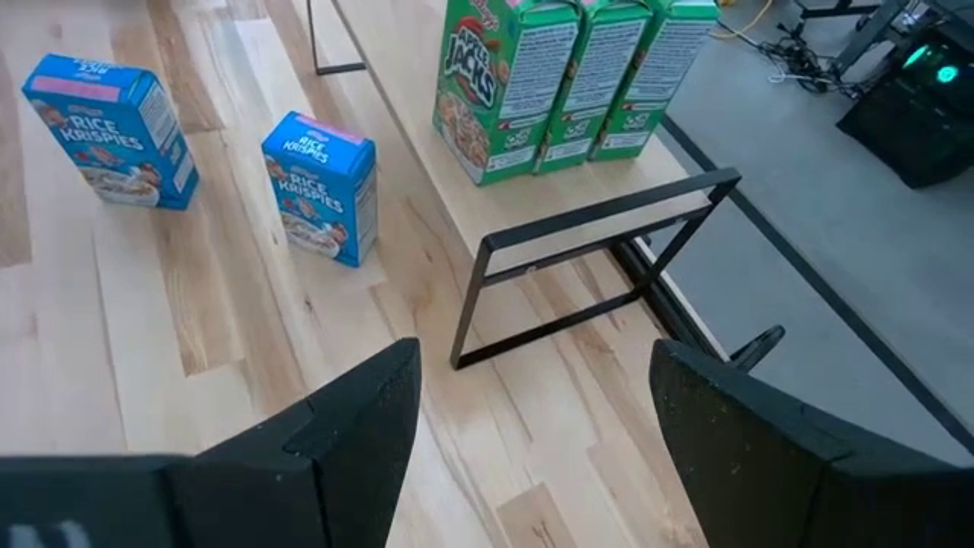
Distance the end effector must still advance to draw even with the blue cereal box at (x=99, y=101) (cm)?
about 27.4 cm
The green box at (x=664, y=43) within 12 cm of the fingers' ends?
no
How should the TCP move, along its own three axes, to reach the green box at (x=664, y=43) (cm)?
right: 8.9 cm, up: 8.3 cm, forward: 22.2 cm
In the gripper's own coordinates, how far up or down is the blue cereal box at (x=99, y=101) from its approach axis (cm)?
up: 5.1 cm
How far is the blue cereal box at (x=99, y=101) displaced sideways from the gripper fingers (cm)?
left: 29.3 cm
